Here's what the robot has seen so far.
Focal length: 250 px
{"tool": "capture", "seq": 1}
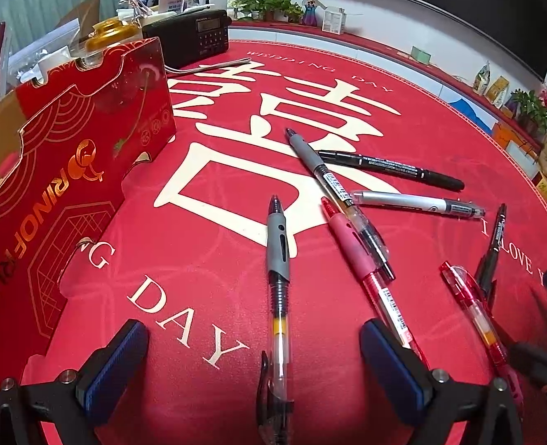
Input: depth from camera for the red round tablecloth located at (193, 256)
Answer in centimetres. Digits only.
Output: 13.2
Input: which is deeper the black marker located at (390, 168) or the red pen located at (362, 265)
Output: black marker
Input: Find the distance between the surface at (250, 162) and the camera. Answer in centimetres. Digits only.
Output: 18.2
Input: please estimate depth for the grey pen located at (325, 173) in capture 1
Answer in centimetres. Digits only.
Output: 16.6
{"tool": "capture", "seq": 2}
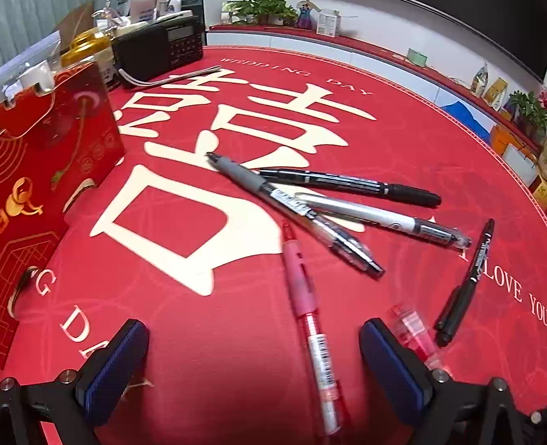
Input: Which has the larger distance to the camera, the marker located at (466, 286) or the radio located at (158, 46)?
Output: radio
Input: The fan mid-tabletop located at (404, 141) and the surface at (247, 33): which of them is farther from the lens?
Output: surface at (247, 33)
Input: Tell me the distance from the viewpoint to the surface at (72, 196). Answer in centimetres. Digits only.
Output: 13.9
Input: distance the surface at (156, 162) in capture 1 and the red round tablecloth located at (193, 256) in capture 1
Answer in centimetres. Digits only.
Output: 9.5
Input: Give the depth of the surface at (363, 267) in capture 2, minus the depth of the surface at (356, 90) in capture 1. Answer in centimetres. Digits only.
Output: -16.6
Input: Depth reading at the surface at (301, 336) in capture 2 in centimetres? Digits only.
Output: 11.0
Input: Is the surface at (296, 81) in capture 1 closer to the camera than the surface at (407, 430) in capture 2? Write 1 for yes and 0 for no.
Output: 0
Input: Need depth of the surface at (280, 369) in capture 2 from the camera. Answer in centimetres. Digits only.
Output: 9.9
